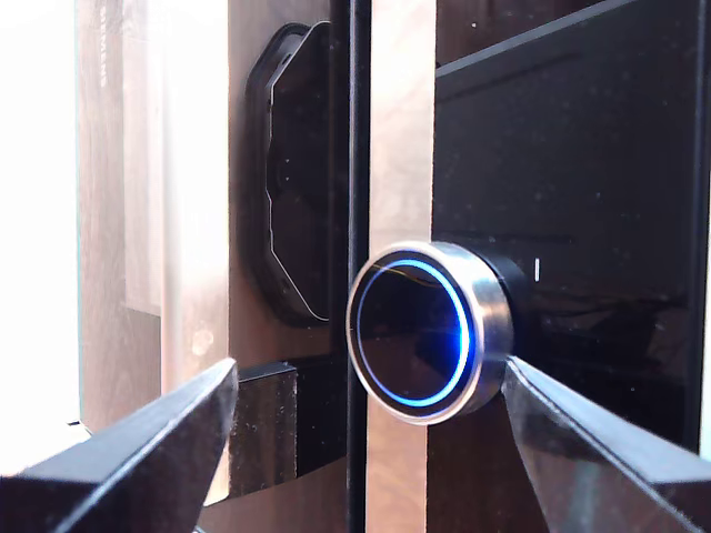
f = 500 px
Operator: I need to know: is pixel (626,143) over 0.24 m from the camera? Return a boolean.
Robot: False
